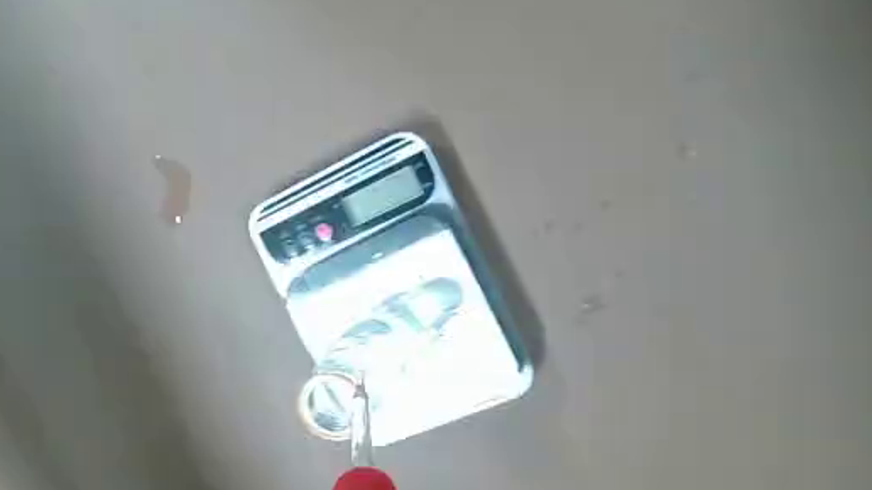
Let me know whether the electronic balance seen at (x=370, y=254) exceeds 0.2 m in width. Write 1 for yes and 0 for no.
0
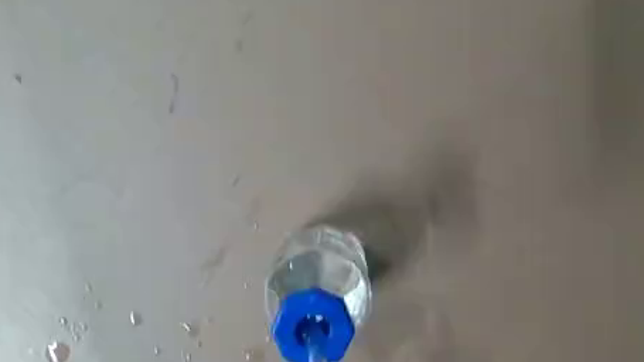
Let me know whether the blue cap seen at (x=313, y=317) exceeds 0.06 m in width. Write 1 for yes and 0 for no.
0
